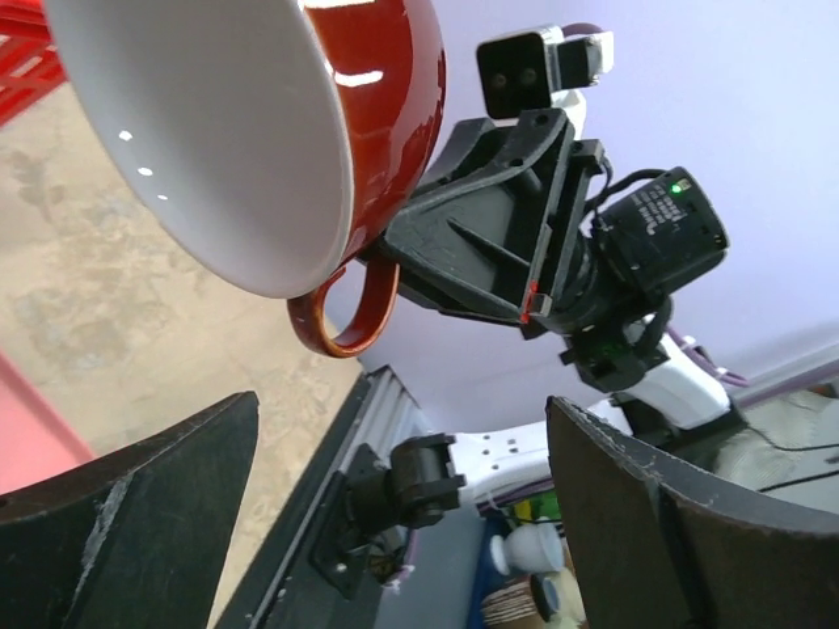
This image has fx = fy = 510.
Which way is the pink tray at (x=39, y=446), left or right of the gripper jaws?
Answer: left
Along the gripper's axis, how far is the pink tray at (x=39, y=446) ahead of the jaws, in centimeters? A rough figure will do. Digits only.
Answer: 9
